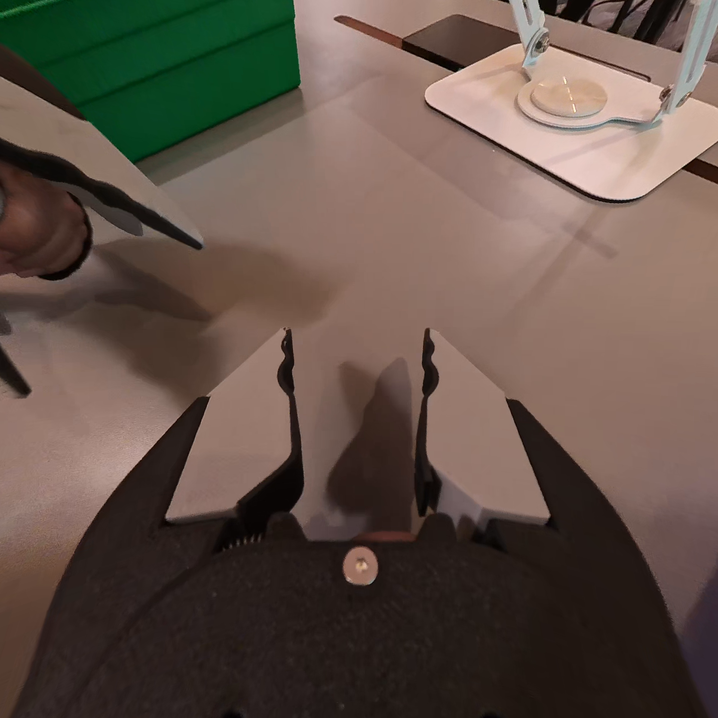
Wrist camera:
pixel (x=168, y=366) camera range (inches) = 7.4
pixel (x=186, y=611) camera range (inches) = 1.7
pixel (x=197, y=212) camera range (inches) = 9.9
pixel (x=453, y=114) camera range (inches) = 11.2
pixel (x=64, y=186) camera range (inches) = 5.7
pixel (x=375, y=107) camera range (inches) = 12.0
